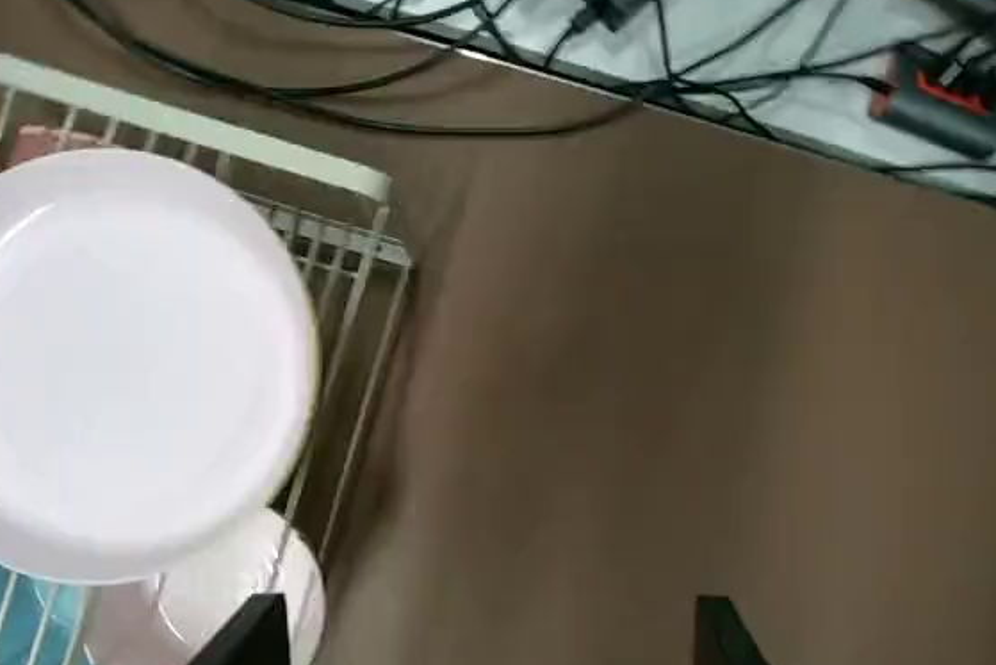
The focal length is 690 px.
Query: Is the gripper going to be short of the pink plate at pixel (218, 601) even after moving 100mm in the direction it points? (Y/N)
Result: Y.
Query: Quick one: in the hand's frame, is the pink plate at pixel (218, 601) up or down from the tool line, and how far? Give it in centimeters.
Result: Down 10.2cm.
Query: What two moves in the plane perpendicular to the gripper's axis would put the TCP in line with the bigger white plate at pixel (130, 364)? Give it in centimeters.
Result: Left 16.9cm; up 4.0cm.
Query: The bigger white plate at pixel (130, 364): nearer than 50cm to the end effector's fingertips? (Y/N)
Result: Y.
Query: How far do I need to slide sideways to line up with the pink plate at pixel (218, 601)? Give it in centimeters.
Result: Left 17.3cm.
